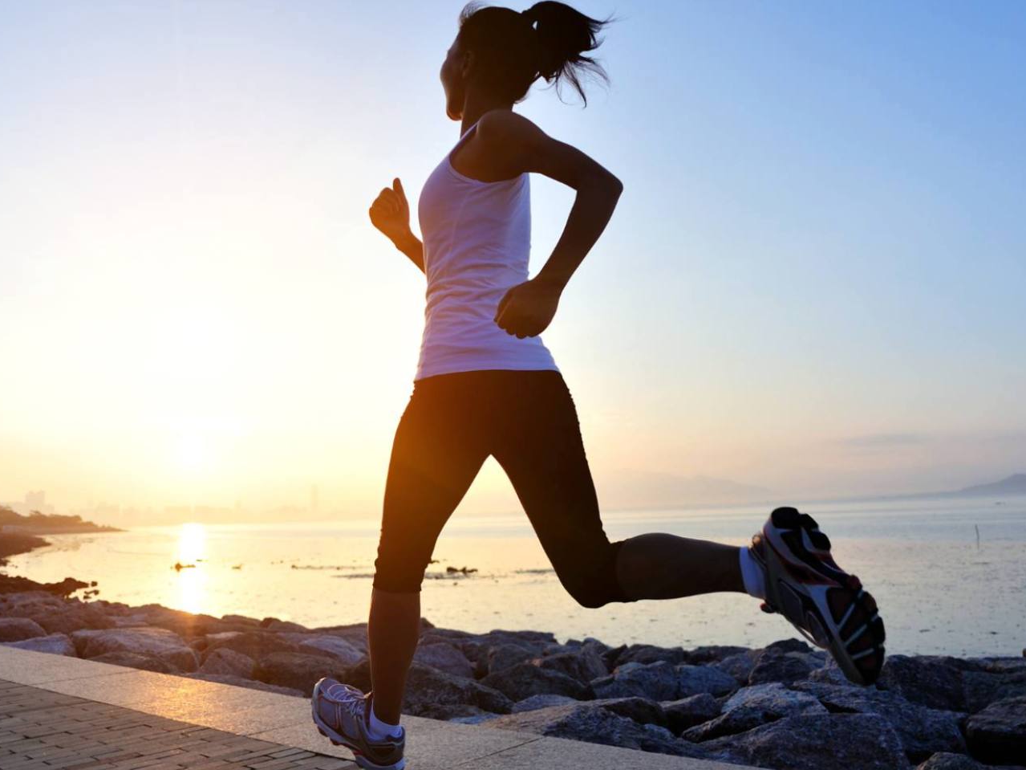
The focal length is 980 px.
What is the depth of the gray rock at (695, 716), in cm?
652.3
